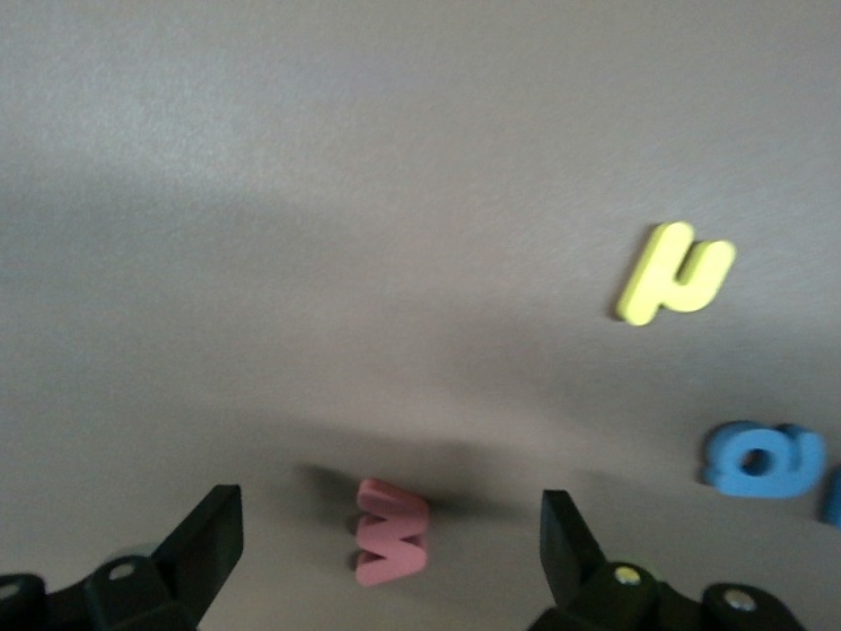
Measured sideways from the fingers, the position of the blue g-like letter at <762, 458> is 124 millimetres to the right.
In the wrist camera frame, the gripper points at the blue g-like letter at <762, 458> by going up.
The along-axis distance from the fingertips to the blue g-like letter at <762, 458> works out to 7 millimetres.
